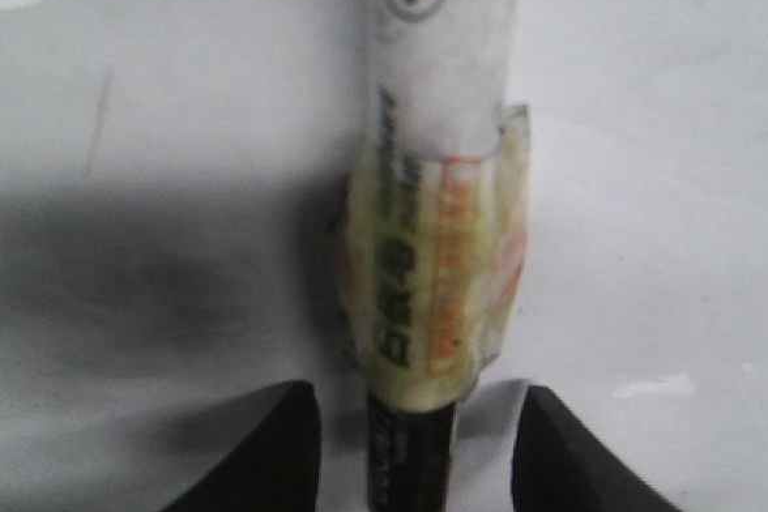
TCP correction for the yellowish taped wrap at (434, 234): right: 0.2 cm; up: 4.6 cm
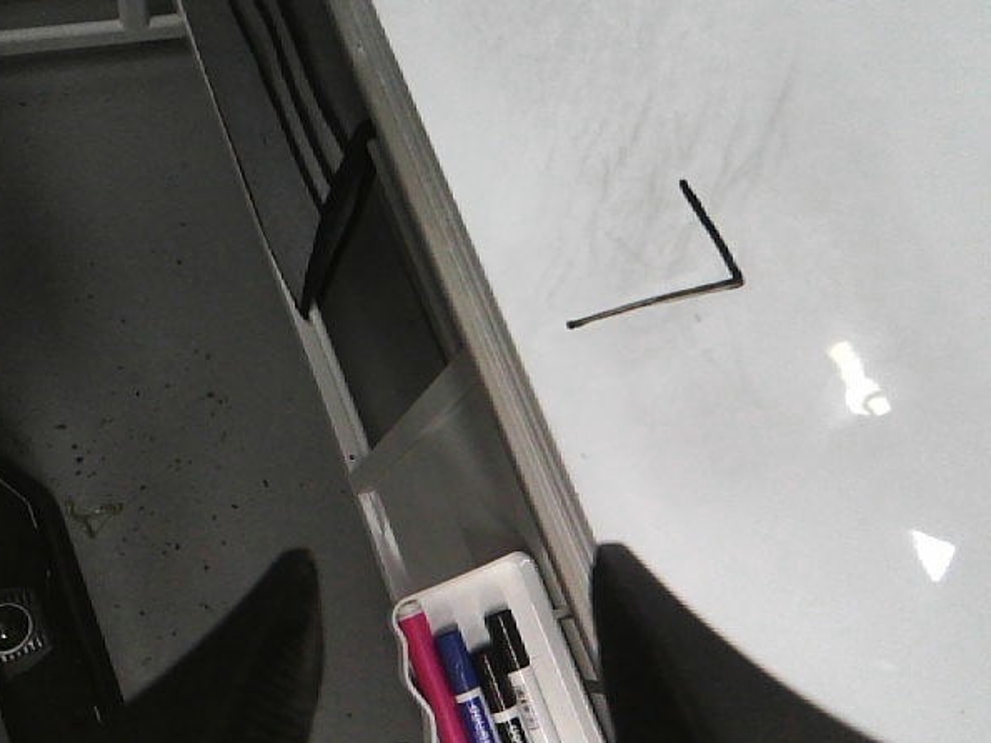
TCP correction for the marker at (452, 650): left: 0.4 cm; down: 21.6 cm
